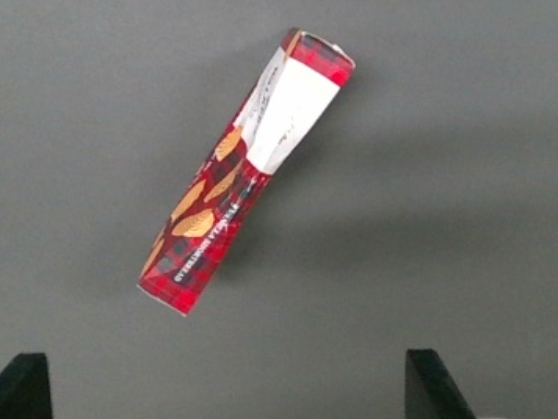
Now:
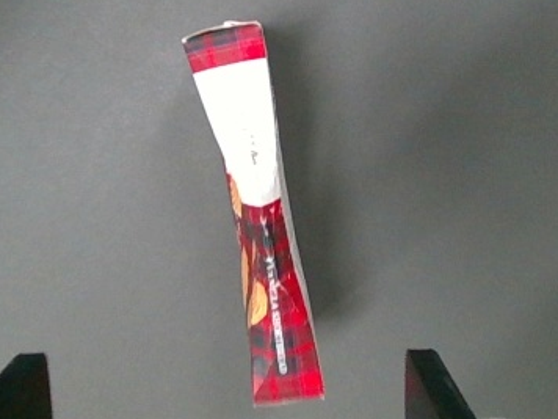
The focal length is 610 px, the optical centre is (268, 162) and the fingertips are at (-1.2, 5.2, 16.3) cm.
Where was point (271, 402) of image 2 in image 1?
[149, 292]
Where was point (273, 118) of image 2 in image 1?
[312, 124]
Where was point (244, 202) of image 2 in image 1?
[249, 159]
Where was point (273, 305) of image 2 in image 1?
[211, 235]
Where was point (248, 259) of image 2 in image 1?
[204, 190]
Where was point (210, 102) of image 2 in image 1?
[284, 83]
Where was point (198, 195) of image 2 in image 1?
[199, 118]
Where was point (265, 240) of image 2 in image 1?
[243, 193]
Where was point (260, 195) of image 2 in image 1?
[265, 164]
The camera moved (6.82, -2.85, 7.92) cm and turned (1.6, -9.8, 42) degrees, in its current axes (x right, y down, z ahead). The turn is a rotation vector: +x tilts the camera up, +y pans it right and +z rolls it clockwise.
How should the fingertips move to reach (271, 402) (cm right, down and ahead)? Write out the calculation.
In image 1: (149, 292)
Lens distortion: small
With the camera's turn undone = (149, 292) rotated by (-1.6, 9.8, -42) degrees = (368, 318)
Parallax in x = 368 - 271 = 97 px
Pixels from centre = 368 - 268 = 100 px
Depth = (focal length · move right - pixels from centre · move ahead) / parallax = (610 · 6.82 - 100 · 7.92) / 97 = (4160.2 - 792) / 97 = 3368.2 / 97 = 34.7 cm
Right of the camera = (x - centre x) · depth / focal length = (271 - 268) · 34.7 / 610 = 0.2 cm
Down from the camera = (y - centre y) · depth / focal length = (402 - 162) · 34.7 / 610 = 13.7 cm
From the fingertips = (right, down, depth) - fingertips = (0.2, 13.7, 34.7) - (-1.2, 5.2, 16.3) = (1.4, 8.5, 18.4) cm
If I closed now, would that point be between the fingertips? no
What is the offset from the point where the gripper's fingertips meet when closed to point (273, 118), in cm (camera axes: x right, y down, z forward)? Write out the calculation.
In image 1: (312, 124)
Lens distortion: small
With the camera's turn undone = (312, 124) rotated by (-1.6, 9.8, -42) degrees = (378, 82)
Parallax in x = 378 - 273 = 105 px
Pixels from centre = 378 - 268 = 110 px
Depth = (focal length · move right - pixels from centre · move ahead) / parallax = (610 · 6.82 - 110 · 7.92) / 105 = (4160.2 - 871.2) / 105 = 3289 / 105 = 31.3 cm
Right of the camera = (x - centre x) · depth / focal length = (273 - 268) · 31.3 / 610 = 0.3 cm
Down from the camera = (y - centre y) · depth / focal length = (118 - 162) · 31.3 / 610 = -2.3 cm
From the fingertips = (right, down, depth) - fingertips = (0.3, -2.3, 31.3) - (-1.2, 5.2, 16.3) = (1.5, -7.5, 15.0) cm
If I closed now, would that point be between the fingertips? no
